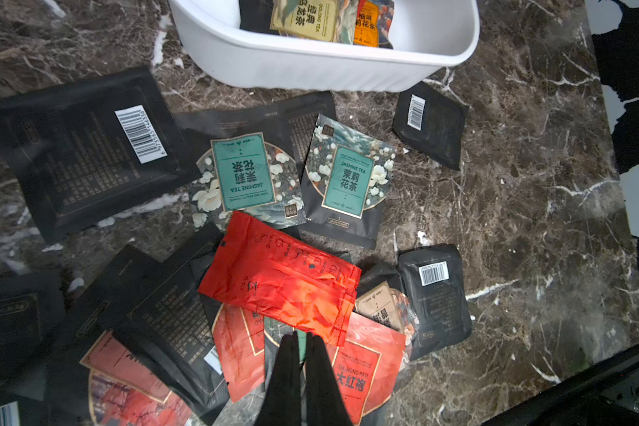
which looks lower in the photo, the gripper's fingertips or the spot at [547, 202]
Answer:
In the photo, the gripper's fingertips appear lower than the spot at [547, 202].
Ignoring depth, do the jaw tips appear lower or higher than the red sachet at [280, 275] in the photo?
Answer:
In the photo, the jaw tips appear lower than the red sachet at [280, 275].
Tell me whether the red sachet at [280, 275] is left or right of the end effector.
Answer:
Looks like left.
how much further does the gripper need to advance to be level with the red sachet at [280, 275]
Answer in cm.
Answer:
6.0 centimetres from the fingertips.
